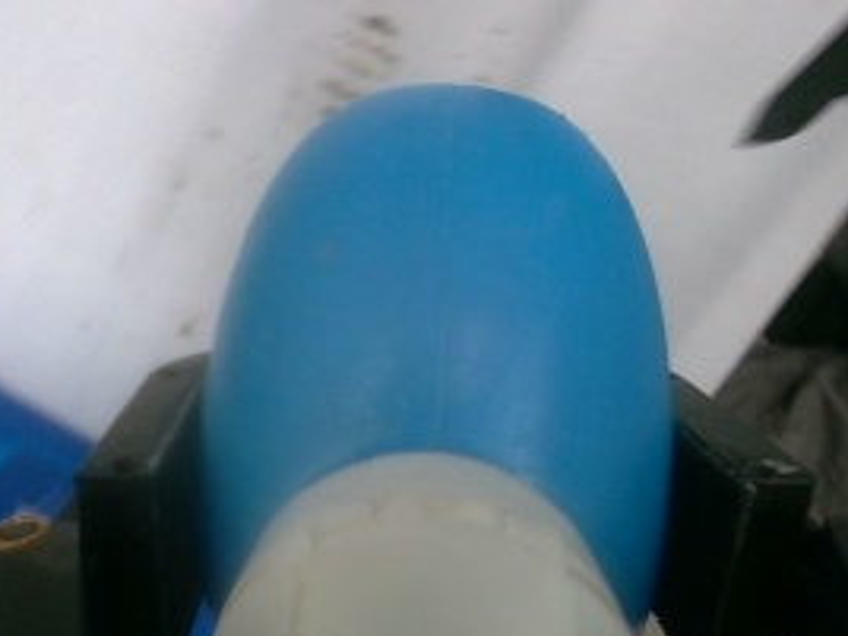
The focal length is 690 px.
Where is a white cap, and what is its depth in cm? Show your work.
Location: (425, 634)
Endpoints: (226, 605), (615, 605)
Size in the image = 615 − 226 = 389 px
Actual size ≈ 3.3 cm
Distance = focal length × actual size / size in the image = 690 × 3.3 / 389 = 5.9 cm
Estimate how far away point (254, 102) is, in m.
0.34
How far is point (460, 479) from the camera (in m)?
0.06
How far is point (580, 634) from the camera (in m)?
0.05
